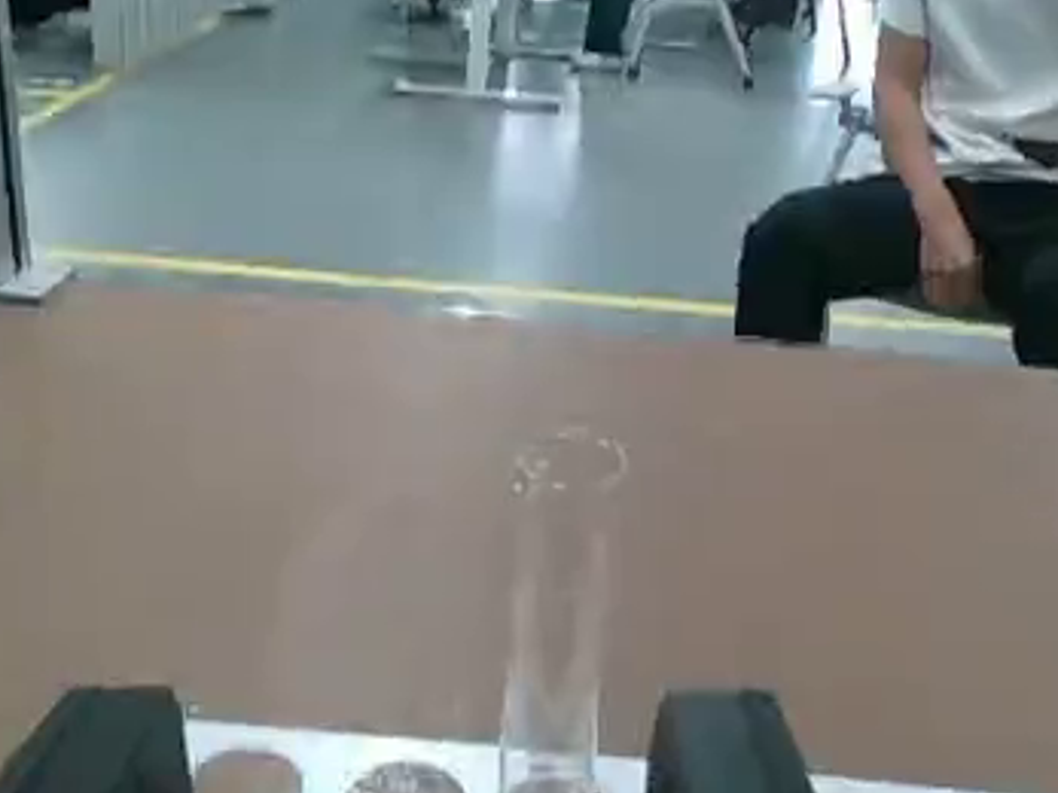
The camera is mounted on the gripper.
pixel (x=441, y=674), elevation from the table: 0.0 cm
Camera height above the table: 27.7 cm
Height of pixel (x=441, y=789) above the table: 10.0 cm
